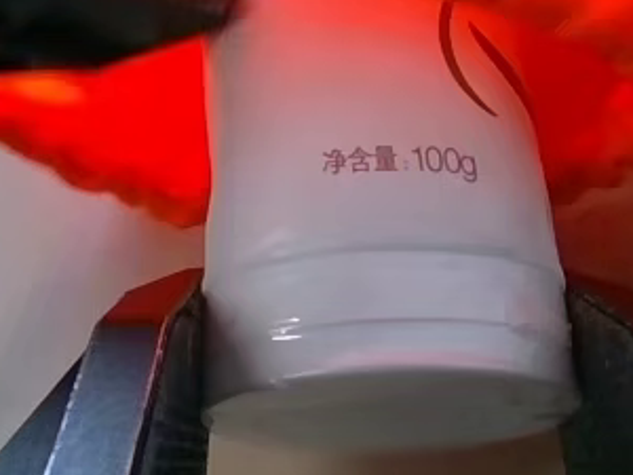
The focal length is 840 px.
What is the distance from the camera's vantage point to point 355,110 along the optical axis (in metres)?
0.088

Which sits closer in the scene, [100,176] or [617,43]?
[617,43]

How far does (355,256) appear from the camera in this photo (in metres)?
0.080

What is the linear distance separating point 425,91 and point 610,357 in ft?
0.110

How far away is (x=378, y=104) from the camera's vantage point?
0.291 feet

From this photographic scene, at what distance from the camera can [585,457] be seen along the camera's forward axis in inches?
3.31

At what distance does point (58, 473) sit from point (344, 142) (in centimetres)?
4.3

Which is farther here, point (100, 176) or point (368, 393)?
point (100, 176)

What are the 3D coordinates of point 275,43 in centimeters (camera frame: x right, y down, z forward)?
(-0.5, -2.2, 9.6)

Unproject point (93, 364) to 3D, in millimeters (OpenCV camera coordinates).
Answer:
(-19, 11, 72)

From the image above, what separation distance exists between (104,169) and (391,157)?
0.052m

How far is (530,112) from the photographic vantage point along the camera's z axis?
10.2cm

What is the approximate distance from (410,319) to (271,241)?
1.7 cm

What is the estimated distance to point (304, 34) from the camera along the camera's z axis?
3.74 inches

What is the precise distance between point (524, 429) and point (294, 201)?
0.120ft

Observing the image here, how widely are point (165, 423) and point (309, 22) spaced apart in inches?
1.93

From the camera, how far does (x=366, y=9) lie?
9.4cm

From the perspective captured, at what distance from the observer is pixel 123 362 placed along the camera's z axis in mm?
72

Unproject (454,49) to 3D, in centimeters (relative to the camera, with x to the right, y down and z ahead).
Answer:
(1.5, -2.1, 9.4)

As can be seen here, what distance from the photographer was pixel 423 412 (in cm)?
8.6
